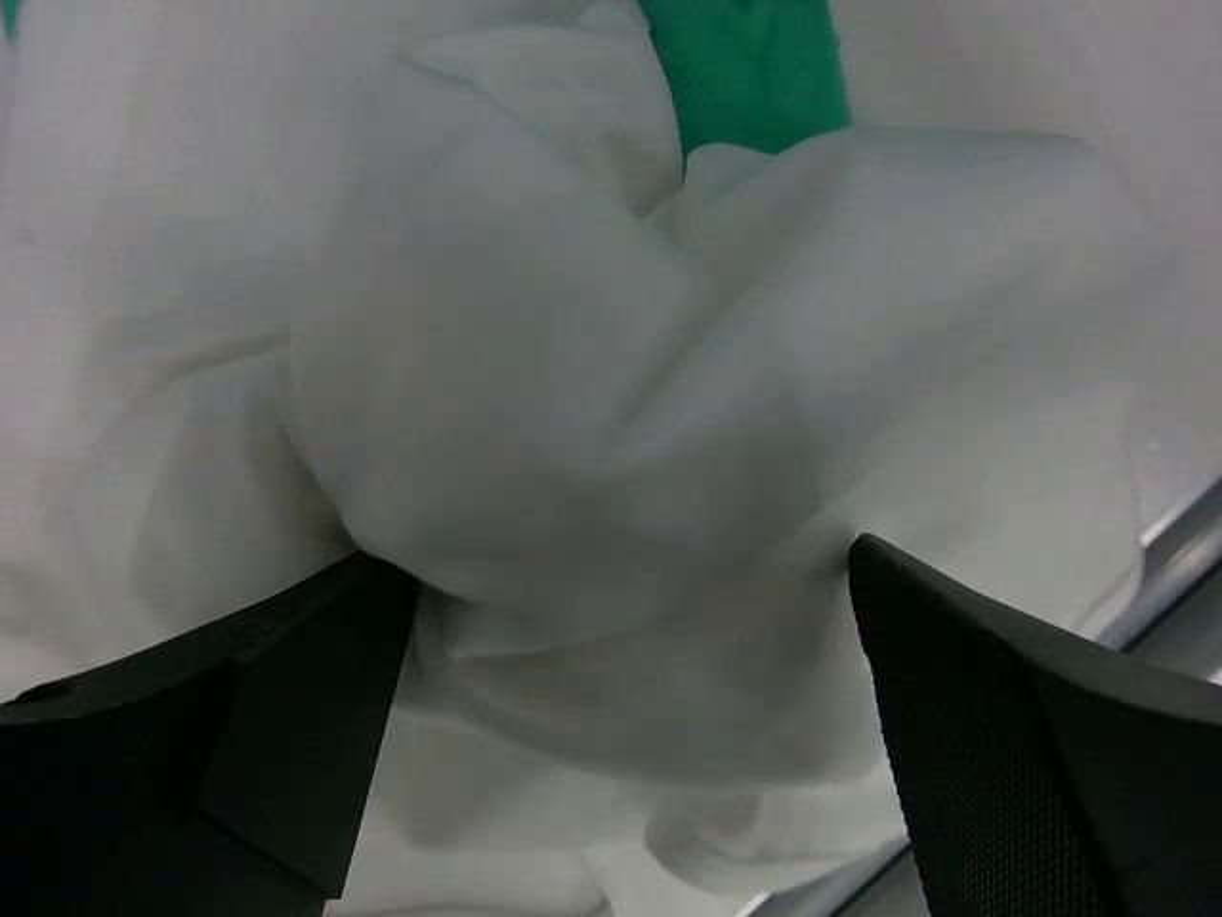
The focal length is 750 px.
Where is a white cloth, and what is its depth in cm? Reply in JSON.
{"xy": [379, 281], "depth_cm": 11.9}
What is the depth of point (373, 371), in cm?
12.0
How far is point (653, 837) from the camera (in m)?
0.17
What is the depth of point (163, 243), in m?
0.14
